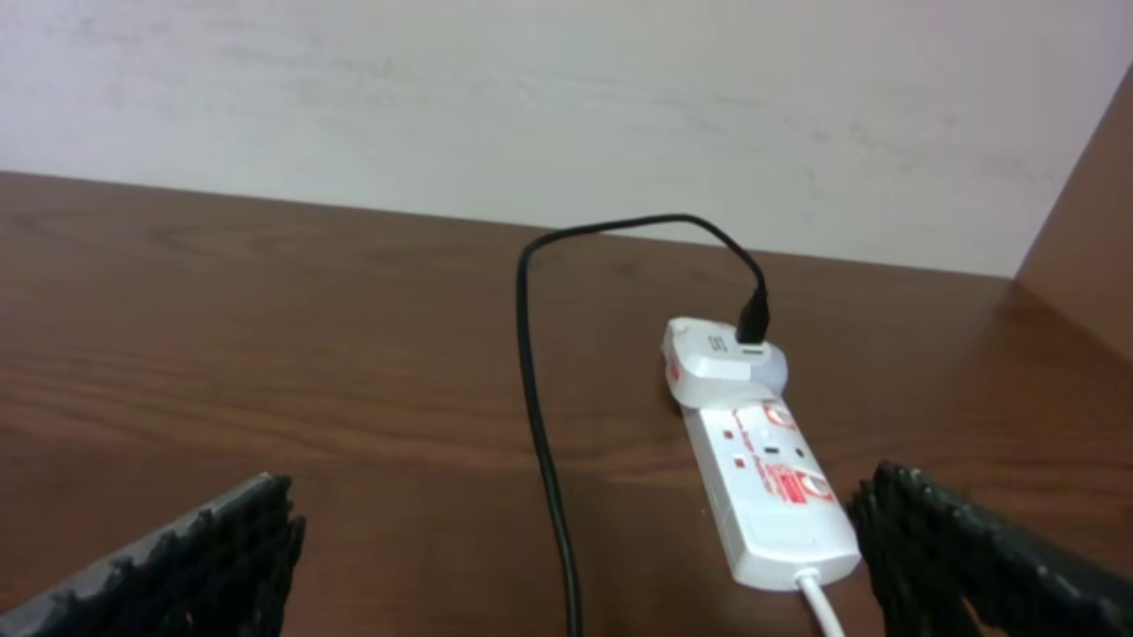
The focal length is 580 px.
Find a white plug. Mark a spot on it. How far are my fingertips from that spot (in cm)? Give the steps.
Where the fingertips would meet: pixel (559, 526), depth ≈ 9.5 cm
White plug: pixel (785, 528), depth ≈ 27.1 cm
Forward = object depth - fingertip depth = 27.1 - 9.5 = 17.6 cm
Right of the fingertips ≈ 10.7 cm
Down from the fingertips ≈ 6.6 cm
Distance = √(forward² + right² + down²) = √(17.6² + 10.7² + 6.6²) = 21.6 cm
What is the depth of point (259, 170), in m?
0.585
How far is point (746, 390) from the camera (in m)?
0.339
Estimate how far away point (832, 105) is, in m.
0.563
